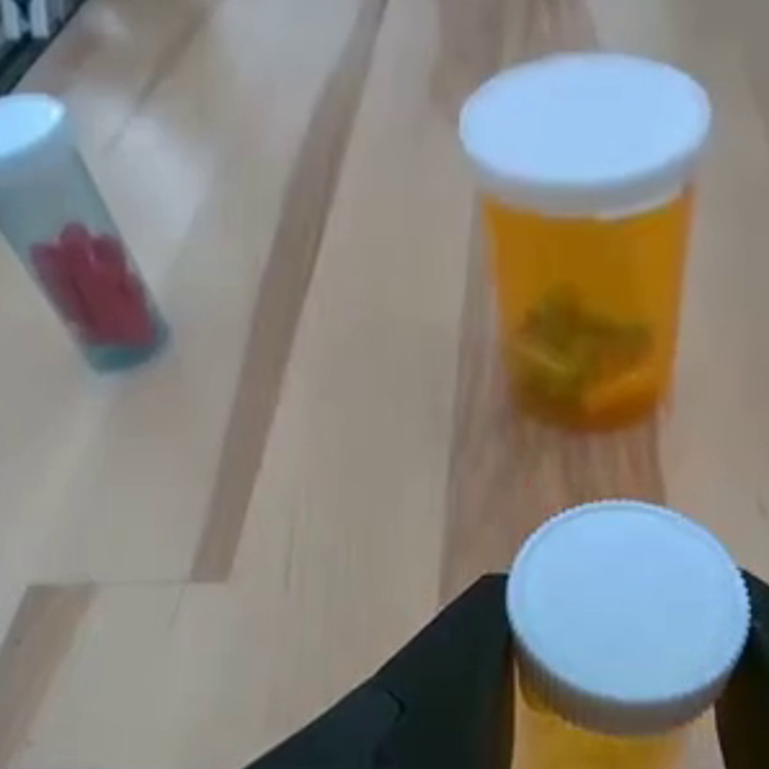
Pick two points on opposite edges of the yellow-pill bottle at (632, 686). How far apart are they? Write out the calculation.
True size ≈ 2.1 cm
Endpoints: (521, 692), (720, 683)
Size in pixels = √((720 - 521)² + (692 - 683)²) = 199 px
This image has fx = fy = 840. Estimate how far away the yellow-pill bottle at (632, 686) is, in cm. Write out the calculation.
Distance from the camera = focal length × true size / size in pixels = 840 × 2.1 / 199 = 8.9 cm
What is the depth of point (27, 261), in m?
0.190
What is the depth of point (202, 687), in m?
0.158
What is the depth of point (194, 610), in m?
0.168
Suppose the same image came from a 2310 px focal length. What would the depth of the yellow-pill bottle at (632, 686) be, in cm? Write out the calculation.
Distance from the camera = focal length × true size / size in pixels = 2310 × 2.1 / 199 = 24.4 cm
